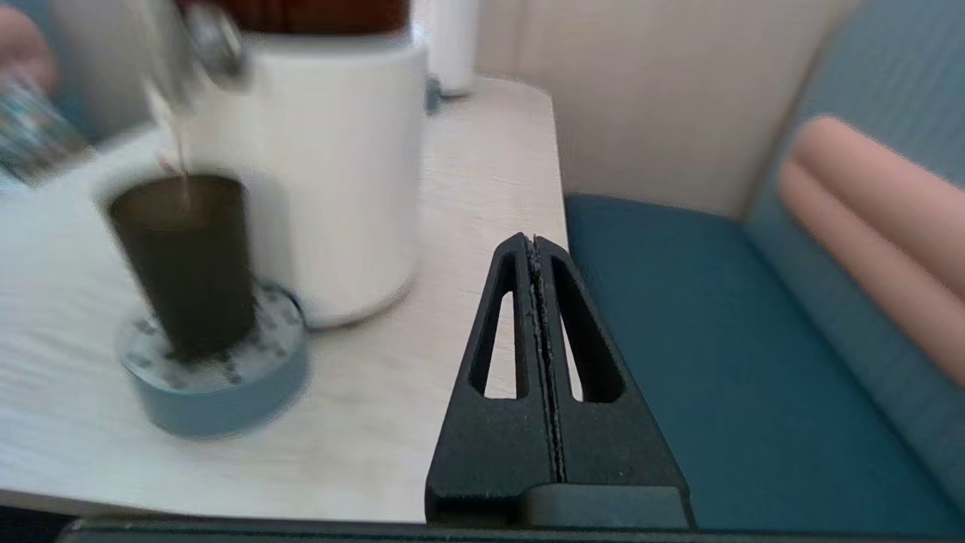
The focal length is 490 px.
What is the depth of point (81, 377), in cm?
36.8
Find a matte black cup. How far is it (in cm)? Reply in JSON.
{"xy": [199, 246], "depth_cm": 28.1}
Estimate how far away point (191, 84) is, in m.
0.277
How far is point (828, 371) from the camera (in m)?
0.915
